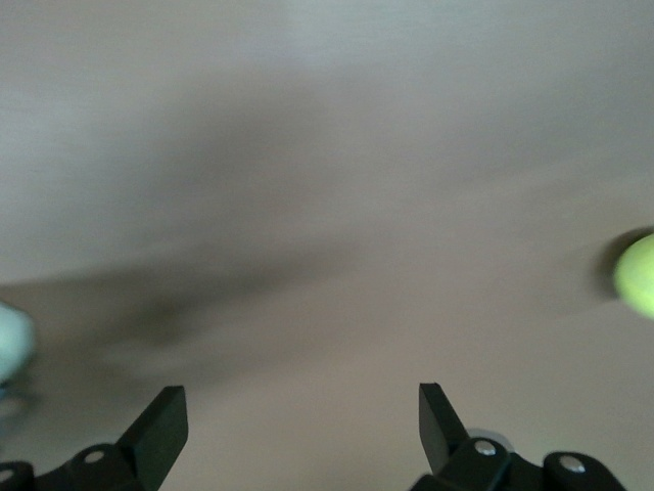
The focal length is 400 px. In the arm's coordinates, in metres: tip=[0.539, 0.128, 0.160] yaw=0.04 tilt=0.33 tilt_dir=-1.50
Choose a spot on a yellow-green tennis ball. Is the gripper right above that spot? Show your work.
Yellow-green tennis ball: at (635, 268)
Where the gripper would land: (310, 236)
Gap right in the picture ≈ 0.245 m
Gap up in the picture ≈ -0.021 m
Picture right, in the arm's axes = (cos(yaw), sin(yaw)) = (cos(0.04), sin(0.04)) = (0.999, 0.040)
Picture up, in the arm's axes = (-sin(yaw), cos(yaw)) = (-0.040, 0.999)
Move = gap right × picture right + gap up × picture up = 0.245 × (0.999, 0.040) + (-0.021) × (-0.040, 0.999) = (0.246, -0.011) m
Target = tip + move = (0.539, 0.128) + (0.246, -0.011) = (0.785, 0.117) m
Distance to move = √(0.246² + (-0.011)²) = 0.246 m
Lined up (within 0.02 m)? 0.246 ≥ 0.02, so no
